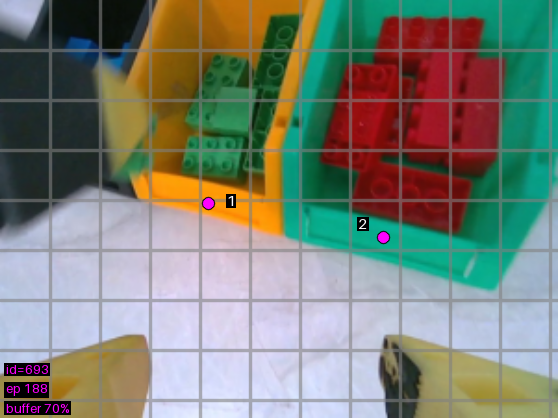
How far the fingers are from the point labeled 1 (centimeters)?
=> 16.8 cm.
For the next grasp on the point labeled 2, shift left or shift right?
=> Right.
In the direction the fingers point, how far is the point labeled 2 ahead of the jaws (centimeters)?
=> 10.9 cm.
